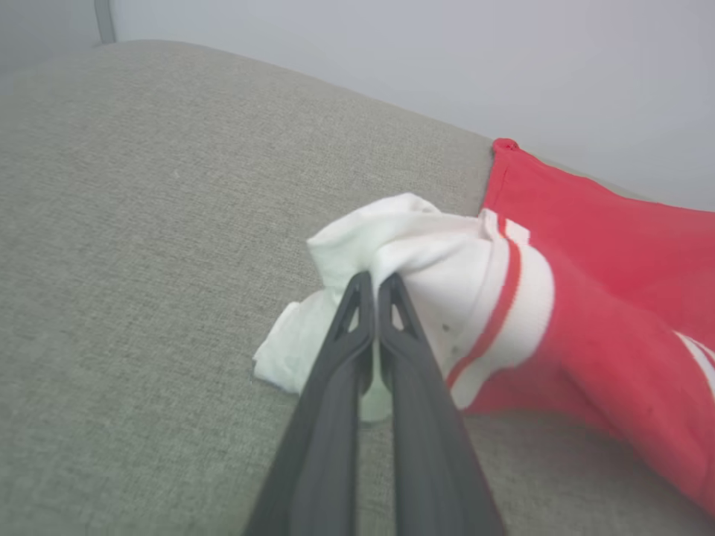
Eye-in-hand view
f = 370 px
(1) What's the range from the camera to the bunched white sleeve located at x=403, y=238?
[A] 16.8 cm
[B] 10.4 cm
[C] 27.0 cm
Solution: [B] 10.4 cm
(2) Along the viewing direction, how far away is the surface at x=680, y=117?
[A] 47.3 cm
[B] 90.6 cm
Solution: [A] 47.3 cm
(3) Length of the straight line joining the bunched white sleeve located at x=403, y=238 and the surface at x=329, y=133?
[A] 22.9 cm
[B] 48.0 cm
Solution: [A] 22.9 cm
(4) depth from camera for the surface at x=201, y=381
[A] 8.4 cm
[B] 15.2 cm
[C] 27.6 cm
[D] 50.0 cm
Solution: [B] 15.2 cm
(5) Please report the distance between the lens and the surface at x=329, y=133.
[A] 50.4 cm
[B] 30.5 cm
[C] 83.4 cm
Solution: [B] 30.5 cm
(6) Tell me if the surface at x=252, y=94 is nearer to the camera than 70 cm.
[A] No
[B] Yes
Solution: [B] Yes
